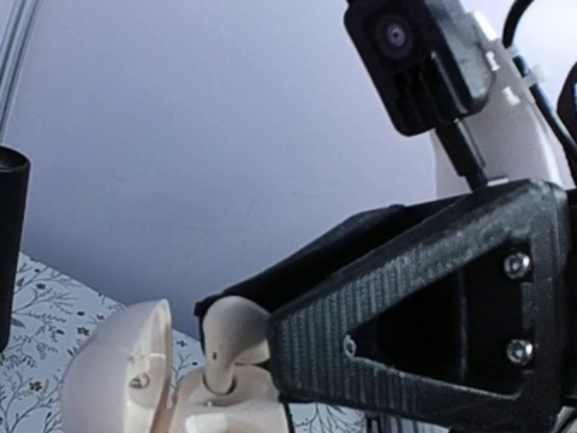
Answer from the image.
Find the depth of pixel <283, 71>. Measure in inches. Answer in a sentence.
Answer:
In camera coordinates, pixel <283, 71> has a depth of 23.9 in.
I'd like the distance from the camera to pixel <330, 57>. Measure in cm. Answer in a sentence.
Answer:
Pixel <330, 57> lies at roughly 59.8 cm from the camera.
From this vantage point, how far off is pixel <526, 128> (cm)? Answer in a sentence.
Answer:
Looking through the camera, pixel <526, 128> is about 14.5 cm away.
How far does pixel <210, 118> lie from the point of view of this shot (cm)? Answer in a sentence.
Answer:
From the viewpoint of this photo, pixel <210, 118> is 63.0 cm away.
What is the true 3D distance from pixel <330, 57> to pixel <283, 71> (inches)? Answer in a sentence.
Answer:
The estimated distance from pixel <283, 71> to pixel <330, 57> is 2.5 in.
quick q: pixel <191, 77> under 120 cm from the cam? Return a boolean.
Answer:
true
